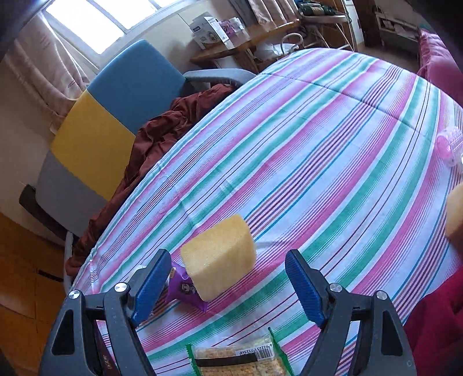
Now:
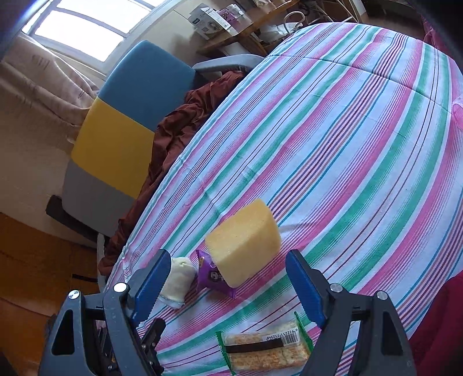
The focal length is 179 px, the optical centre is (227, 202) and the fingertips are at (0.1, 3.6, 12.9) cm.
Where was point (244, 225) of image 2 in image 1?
[222, 237]
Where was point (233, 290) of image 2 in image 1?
[205, 304]
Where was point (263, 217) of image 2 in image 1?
[241, 231]
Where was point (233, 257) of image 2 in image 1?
[210, 269]
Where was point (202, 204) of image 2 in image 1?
[176, 213]
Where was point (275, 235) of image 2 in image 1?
[252, 250]
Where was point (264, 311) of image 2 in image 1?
[236, 326]
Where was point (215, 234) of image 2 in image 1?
[191, 245]
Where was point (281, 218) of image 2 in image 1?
[256, 234]
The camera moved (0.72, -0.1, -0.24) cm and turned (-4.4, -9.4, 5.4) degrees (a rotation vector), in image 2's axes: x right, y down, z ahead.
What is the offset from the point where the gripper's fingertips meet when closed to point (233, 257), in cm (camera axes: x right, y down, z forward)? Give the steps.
Match in image 1: (210, 269)
Lens distortion: too large to triangulate
Estimated depth ≈ 14.6 cm
Right of the camera ≈ 0.5 cm
Down from the camera ≈ 4.7 cm
Offset = (right, down, depth) − fingertips = (0.5, 4.7, 14.6) − (0.1, 3.6, 12.9) = (0.4, 1.1, 1.7) cm
Between the fingers? maybe
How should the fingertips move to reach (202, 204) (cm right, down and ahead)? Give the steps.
Match in image 1: (176, 213)
Lens distortion: small
Corrected for the turn = (176, 213) rotated by (4.4, 9.4, -5.4) degrees = (207, 202)
Shift in x = 207 − 202 = 5 px, too small to triangulate
Estimated depth ≈ 29.0 cm
Right of the camera = (x − centre x) × depth / focal length = (202 − 227) × 29.0 / 179 = -4.1 cm
Down from the camera = (y − centre y) × depth / focal length = (204 − 202) × 29.0 / 179 = 0.3 cm
Offset = (right, down, depth) − fingertips = (-4.1, 0.3, 29.0) − (0.1, 3.6, 12.9) = (-4.2, -3.3, 16.1) cm
Between the fingers? no
